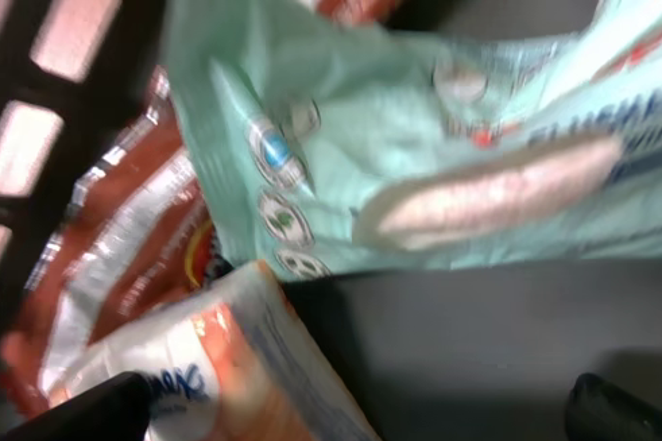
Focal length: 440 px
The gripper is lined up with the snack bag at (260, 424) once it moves 19 mm to the left and 3 mm down.
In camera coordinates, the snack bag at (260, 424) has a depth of 93 mm.
